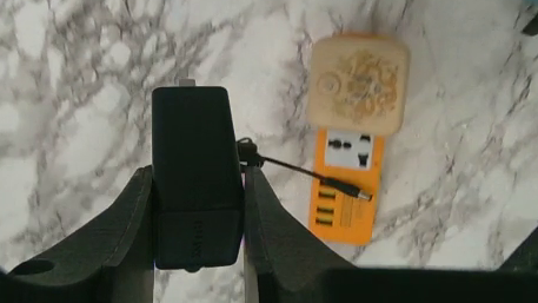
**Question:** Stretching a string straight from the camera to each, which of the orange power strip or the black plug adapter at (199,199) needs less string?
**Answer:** the black plug adapter

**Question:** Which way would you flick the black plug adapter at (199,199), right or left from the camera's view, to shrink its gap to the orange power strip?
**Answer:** right

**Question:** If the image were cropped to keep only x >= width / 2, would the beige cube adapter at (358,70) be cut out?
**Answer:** no

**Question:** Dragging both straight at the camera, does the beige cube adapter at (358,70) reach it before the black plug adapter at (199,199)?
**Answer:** no

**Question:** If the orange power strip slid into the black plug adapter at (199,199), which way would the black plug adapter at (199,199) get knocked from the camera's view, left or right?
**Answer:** left

